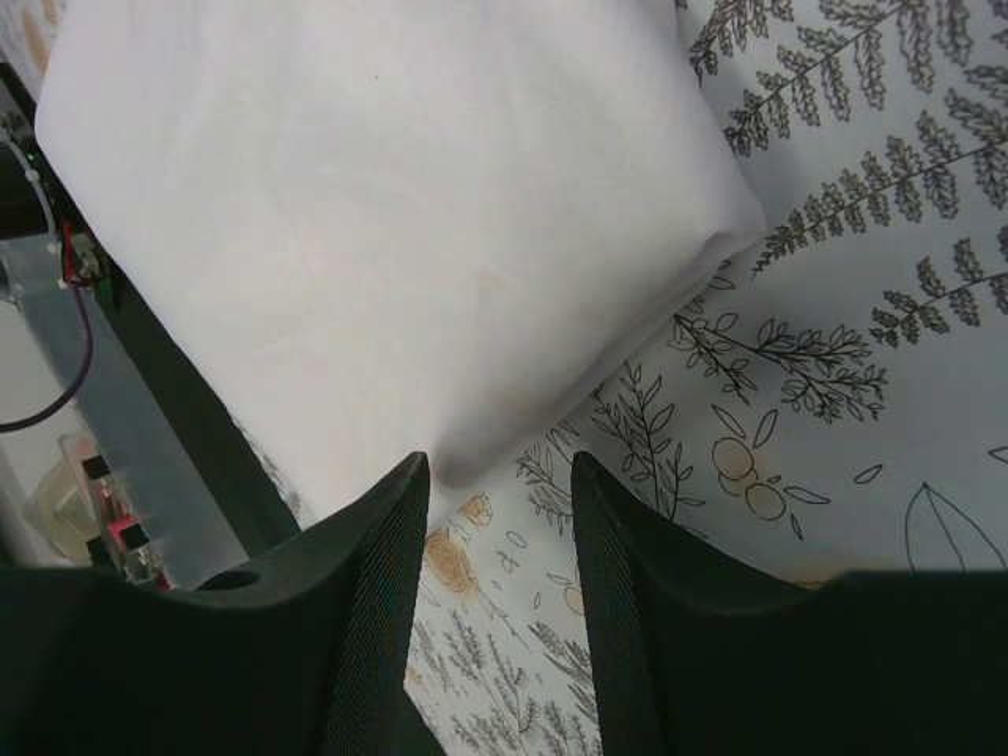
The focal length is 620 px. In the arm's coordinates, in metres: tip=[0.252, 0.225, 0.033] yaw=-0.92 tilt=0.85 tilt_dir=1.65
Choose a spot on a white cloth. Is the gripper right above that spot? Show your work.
White cloth: pixel (407, 219)
Where the gripper would land: (498, 464)
Offset right in the picture ≈ -0.023 m
Offset up in the picture ≈ 0.056 m
Picture right, in the arm's axes = (cos(yaw), sin(yaw)) = (cos(-0.92), sin(-0.92)) = (0.606, -0.796)
Picture up, in the arm's axes = (-sin(yaw), cos(yaw)) = (0.796, 0.606)
Move = offset right * picture right + offset up * picture up = -0.023 * (0.606, -0.796) + 0.056 * (0.796, 0.606) = (0.031, 0.052) m
New position = tip + move = (0.252, 0.225) + (0.031, 0.052) = (0.283, 0.277) m
Distance to move = sqrt(0.031^2 + 0.052^2) = 0.061 m
Lined up (within 0.02 m)? 0.061 >= 0.02, so no
